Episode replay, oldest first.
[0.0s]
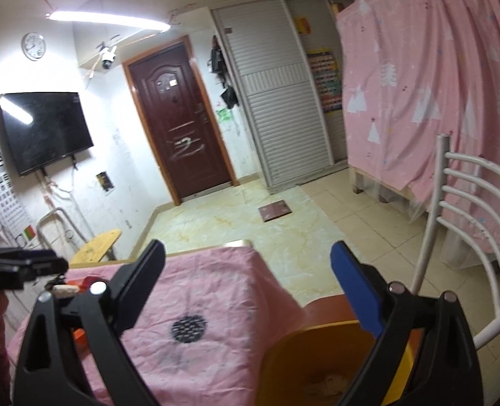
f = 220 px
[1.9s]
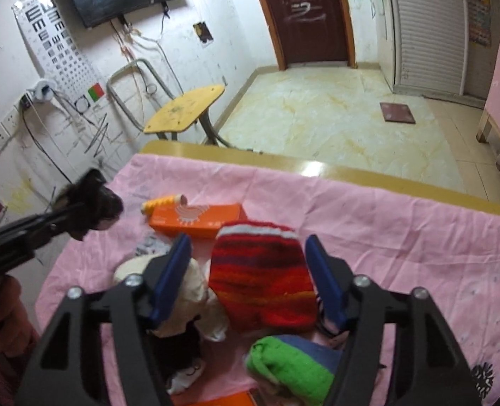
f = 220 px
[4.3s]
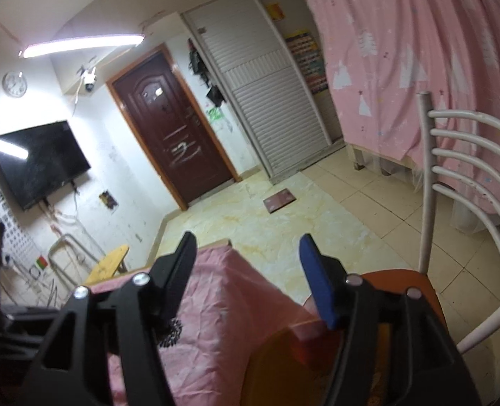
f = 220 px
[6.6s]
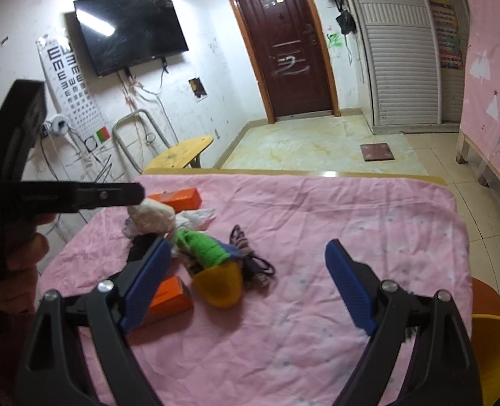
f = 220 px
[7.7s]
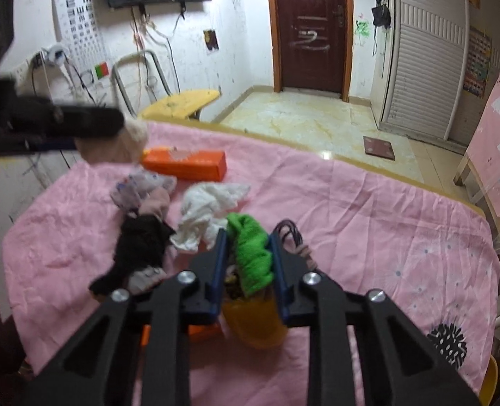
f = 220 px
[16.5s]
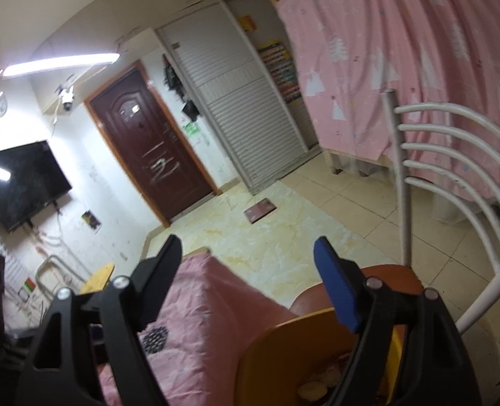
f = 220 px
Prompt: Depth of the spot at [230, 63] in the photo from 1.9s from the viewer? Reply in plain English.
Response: 1.76 metres from the camera.

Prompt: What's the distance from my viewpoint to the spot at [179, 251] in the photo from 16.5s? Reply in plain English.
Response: It's 0.11 metres away.

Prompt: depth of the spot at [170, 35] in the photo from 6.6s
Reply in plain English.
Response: The camera is 1.21 metres from the spot at [170, 35] in the photo from 6.6s.

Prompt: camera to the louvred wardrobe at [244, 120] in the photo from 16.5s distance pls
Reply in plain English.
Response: Looks like 2.01 metres.

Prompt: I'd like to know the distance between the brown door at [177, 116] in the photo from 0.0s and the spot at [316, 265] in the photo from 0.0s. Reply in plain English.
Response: About 2.31 metres, straight-line.

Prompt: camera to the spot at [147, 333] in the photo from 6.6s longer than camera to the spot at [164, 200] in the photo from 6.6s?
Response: No.

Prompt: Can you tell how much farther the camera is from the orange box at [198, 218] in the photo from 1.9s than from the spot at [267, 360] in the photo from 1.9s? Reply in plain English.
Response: Just about 0.10 metres.

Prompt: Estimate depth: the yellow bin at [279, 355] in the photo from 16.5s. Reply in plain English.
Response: Looks like 0.30 metres.

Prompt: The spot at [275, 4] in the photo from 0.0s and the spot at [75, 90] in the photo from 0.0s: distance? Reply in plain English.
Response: About 2.16 metres.

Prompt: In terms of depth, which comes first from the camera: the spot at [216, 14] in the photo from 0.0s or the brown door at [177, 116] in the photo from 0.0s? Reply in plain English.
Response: That's the spot at [216, 14] in the photo from 0.0s.

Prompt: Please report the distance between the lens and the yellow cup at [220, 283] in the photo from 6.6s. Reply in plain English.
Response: 0.16 metres or so.

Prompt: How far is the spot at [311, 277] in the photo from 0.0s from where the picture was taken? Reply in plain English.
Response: 1.17 metres or so.

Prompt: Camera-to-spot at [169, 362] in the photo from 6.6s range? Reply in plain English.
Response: 0.14 metres, roughly.

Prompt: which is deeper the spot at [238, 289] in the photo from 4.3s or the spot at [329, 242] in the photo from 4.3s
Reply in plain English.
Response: The spot at [329, 242] in the photo from 4.3s is further.

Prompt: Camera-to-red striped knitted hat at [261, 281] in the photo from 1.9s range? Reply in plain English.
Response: It's 0.12 metres away.

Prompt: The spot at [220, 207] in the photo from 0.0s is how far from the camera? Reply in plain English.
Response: 2.37 metres, roughly.

